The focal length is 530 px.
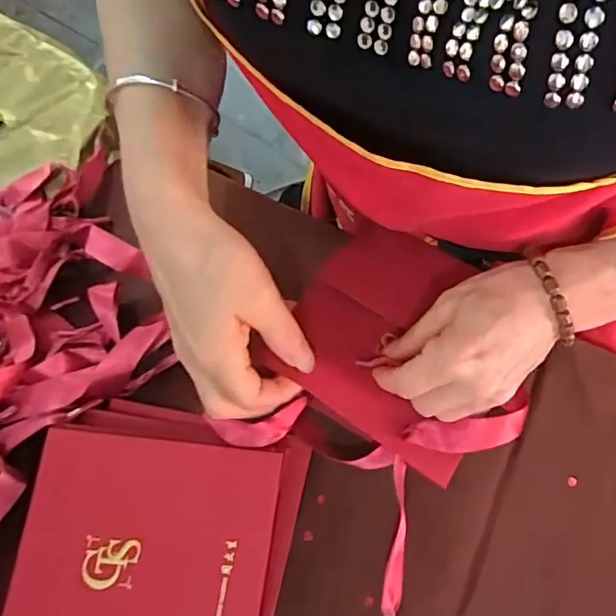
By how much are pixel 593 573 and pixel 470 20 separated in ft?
0.978

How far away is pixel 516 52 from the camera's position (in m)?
0.145

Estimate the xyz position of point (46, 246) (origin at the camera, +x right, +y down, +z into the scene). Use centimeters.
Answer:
(-17.6, -4.3, 42.1)

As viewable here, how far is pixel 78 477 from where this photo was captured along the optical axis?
34.3 centimetres

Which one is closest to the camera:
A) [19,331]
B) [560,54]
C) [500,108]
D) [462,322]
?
[560,54]

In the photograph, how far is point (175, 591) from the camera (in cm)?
31.4

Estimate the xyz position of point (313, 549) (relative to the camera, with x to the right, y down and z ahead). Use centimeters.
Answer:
(0.8, 14.9, 32.7)

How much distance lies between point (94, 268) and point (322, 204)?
7.35 inches

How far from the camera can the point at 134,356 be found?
1.213 ft

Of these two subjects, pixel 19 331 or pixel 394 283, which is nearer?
pixel 394 283

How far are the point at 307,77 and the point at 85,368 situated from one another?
253 mm

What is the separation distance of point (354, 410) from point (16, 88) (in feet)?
1.253

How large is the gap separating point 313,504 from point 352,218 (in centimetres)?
20.8

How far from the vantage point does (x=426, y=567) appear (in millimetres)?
305

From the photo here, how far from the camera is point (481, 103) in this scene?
168 mm

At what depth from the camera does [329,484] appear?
336 millimetres

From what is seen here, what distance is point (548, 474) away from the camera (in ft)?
0.989

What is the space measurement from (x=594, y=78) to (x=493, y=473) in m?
0.246

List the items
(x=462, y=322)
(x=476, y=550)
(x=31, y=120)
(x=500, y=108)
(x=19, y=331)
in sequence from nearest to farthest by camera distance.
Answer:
(x=500, y=108)
(x=462, y=322)
(x=476, y=550)
(x=19, y=331)
(x=31, y=120)

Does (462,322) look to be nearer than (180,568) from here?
Yes

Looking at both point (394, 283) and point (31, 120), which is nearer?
point (394, 283)

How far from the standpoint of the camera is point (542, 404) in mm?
311

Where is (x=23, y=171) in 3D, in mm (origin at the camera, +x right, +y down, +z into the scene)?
(-205, -102, 455)
